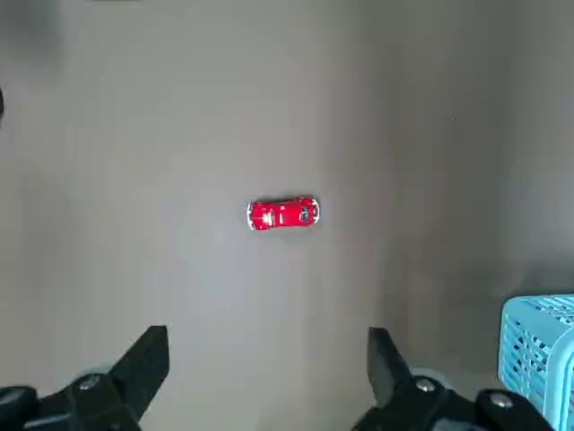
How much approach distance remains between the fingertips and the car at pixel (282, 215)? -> I'd say 40.3 centimeters.
